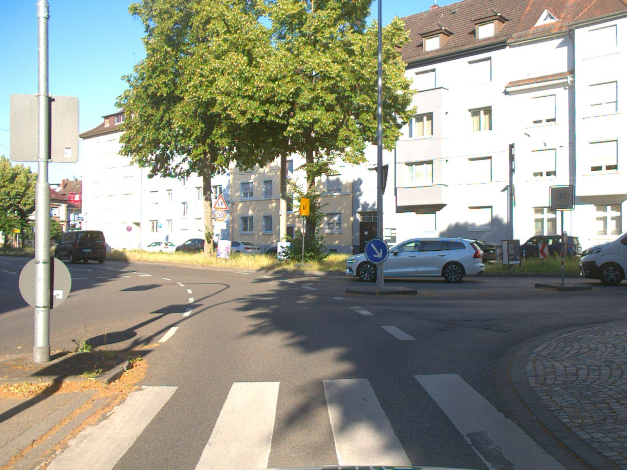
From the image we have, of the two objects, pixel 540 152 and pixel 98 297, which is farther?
pixel 540 152

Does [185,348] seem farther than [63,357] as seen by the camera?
Yes

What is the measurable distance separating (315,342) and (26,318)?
21.1ft

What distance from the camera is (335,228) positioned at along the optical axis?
50.4m

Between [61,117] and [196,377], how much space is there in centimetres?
327

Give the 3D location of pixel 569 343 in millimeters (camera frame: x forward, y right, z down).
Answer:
(8571, 3524, 1420)

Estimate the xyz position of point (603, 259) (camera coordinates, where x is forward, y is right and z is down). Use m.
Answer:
(18.83, 8.78, 0.72)

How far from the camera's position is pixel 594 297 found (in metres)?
15.0

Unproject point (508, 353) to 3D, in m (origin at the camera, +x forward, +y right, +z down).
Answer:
(8.08, 2.52, 1.45)

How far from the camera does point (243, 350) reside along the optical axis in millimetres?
8591

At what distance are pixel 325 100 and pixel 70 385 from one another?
22.5 meters

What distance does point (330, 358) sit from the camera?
796 centimetres

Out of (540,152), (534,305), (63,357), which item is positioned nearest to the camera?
(63,357)

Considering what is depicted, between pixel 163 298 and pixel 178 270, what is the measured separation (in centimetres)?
1448

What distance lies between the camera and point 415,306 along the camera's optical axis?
13.7 metres

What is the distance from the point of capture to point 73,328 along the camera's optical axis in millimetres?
10565

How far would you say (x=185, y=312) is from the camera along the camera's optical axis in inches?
503

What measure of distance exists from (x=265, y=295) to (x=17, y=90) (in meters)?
10.2

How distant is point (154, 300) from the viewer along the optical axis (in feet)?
52.2

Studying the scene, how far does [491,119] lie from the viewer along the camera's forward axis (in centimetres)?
4091

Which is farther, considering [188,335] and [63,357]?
[188,335]

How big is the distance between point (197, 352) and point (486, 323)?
16.7 ft

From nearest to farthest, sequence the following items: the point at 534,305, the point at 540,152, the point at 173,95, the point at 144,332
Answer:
1. the point at 144,332
2. the point at 534,305
3. the point at 173,95
4. the point at 540,152
